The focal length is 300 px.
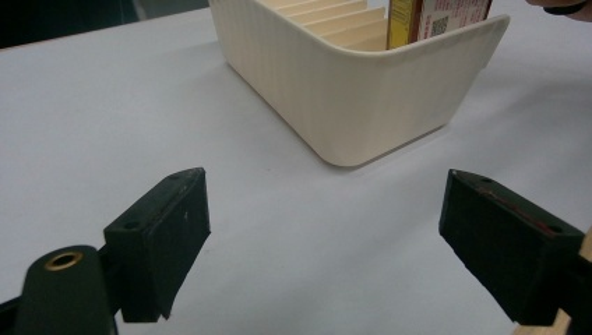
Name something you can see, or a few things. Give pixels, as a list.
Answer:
- box (433, 17)

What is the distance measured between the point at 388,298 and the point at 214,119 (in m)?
0.259

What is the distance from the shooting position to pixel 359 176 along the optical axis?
0.293m

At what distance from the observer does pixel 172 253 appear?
0.074 metres

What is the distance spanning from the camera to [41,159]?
28.8cm

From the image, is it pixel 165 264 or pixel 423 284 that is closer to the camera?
pixel 165 264

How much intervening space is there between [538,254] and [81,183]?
32.0cm

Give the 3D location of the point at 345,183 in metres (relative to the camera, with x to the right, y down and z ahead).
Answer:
(0.047, 0.015, 0.288)

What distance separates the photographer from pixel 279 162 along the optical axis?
1.003ft

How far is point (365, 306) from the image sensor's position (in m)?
0.209

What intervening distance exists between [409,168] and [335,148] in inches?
3.20

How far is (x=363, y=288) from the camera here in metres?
0.218

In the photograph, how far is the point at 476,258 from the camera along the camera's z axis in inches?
3.43

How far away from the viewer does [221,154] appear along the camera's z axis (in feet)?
1.021

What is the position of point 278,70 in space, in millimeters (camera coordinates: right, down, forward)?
(-18, -97, 301)

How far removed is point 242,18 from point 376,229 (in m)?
0.255

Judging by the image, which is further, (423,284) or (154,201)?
(423,284)

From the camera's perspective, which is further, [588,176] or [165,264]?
[588,176]
